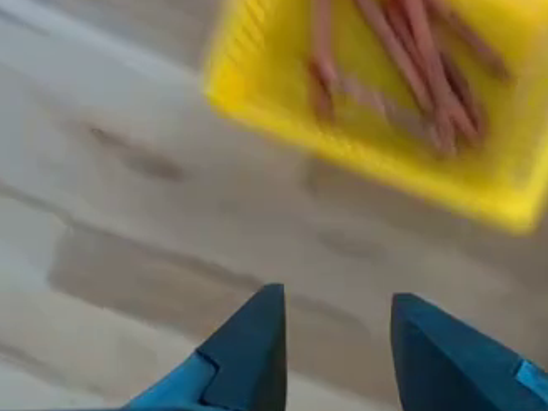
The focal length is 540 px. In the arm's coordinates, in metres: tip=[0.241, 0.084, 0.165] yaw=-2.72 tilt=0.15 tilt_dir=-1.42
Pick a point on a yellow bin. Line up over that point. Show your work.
Yellow bin: pixel (259, 19)
Spot straight below the gripper: (308, 182)
Error right in the picture: about -0.023 m
Error up in the picture: about 0.077 m
Picture right, in the arm's axes = (cos(yaw), sin(yaw)) = (cos(-2.72), sin(-2.72)) = (-0.912, -0.409)
Picture up, in the arm's axes = (-sin(yaw), cos(yaw)) = (0.409, -0.912)
Move = error right * picture right + error up * picture up = -0.023 * (-0.912, -0.409) + 0.077 * (0.409, -0.912) = (0.052, -0.061) m
New position = tip + move = (0.241, 0.084) + (0.052, -0.061) = (0.293, 0.023) m
Length of the move = sqrt(0.052^2 + (-0.061)^2) = 0.080 m
Lined up before moving (within 0.02 m)? 0.080 >= 0.02, so no
